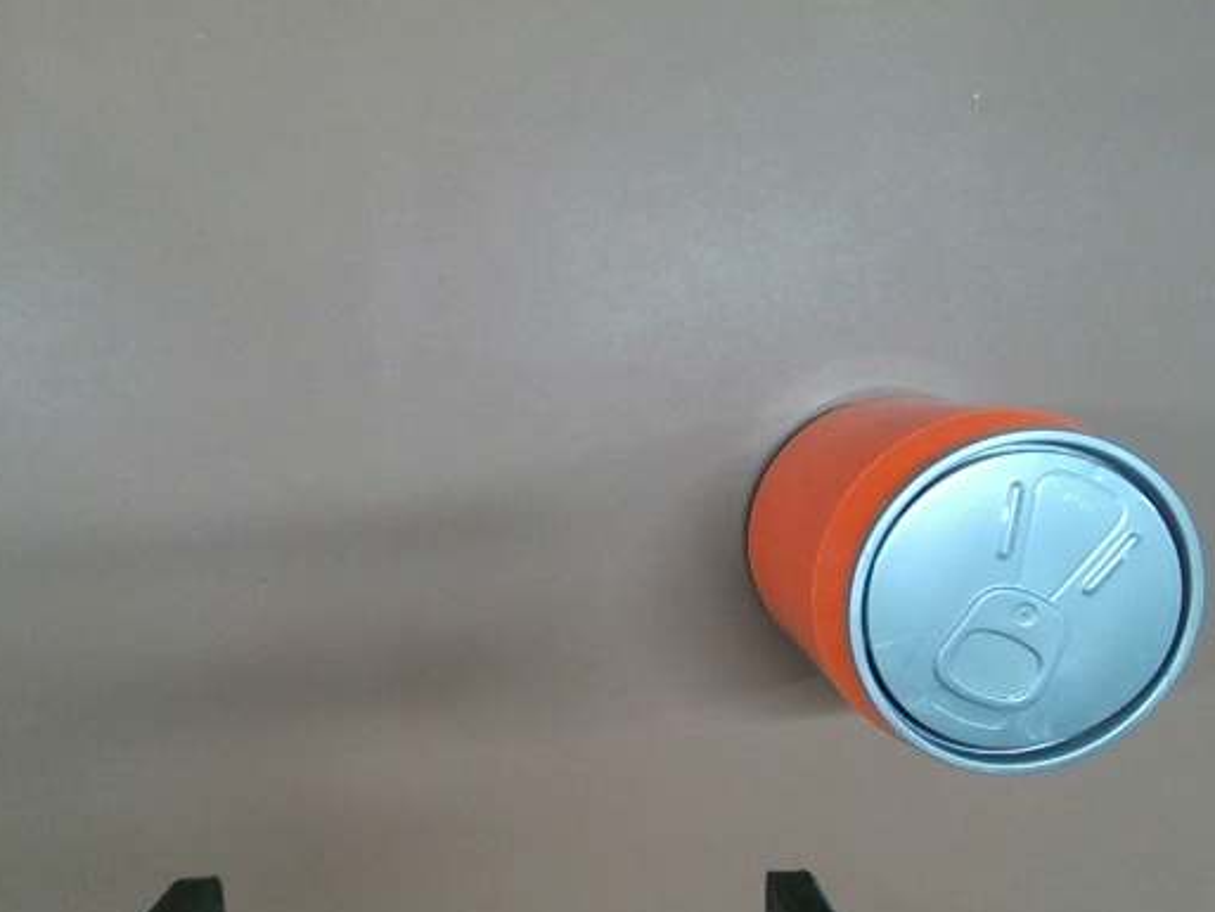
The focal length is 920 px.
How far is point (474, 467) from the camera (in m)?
0.62
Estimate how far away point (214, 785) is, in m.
0.67
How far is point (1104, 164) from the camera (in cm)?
57.2
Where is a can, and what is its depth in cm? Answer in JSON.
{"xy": [986, 572], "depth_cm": 42.2}
